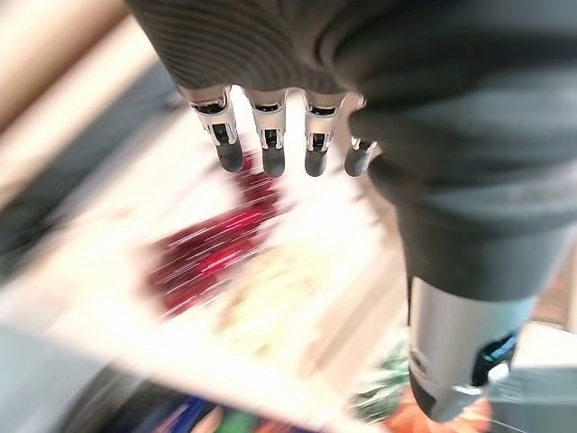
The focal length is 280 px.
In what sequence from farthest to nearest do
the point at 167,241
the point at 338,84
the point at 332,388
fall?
the point at 332,388
the point at 167,241
the point at 338,84

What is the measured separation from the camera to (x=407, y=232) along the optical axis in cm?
6.7

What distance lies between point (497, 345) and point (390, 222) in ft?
1.73

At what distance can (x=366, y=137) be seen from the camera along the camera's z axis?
62 millimetres

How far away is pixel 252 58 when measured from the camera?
69mm

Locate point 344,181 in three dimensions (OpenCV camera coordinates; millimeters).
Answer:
(89, -94, 501)

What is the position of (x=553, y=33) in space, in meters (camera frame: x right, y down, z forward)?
(0.034, -0.026, 0.036)

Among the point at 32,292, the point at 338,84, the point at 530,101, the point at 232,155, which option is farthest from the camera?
the point at 32,292

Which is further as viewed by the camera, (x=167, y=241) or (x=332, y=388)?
(x=332, y=388)

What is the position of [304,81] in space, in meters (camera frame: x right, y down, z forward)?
(0.003, -0.042, 0.077)

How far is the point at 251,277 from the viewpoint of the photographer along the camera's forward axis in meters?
0.41

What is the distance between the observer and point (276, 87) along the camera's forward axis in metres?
0.08

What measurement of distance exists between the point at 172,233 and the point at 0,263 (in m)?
0.16

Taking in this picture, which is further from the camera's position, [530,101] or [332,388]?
[332,388]

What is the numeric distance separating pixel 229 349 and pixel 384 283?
0.982 feet

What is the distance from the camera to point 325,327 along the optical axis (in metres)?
0.53

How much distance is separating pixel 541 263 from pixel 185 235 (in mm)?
359

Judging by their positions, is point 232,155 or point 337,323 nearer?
point 232,155

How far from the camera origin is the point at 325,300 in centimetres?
55.8

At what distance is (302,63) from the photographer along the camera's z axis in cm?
6.7

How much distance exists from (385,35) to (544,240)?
0.05m

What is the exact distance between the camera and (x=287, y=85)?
0.259ft

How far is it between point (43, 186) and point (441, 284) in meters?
0.28
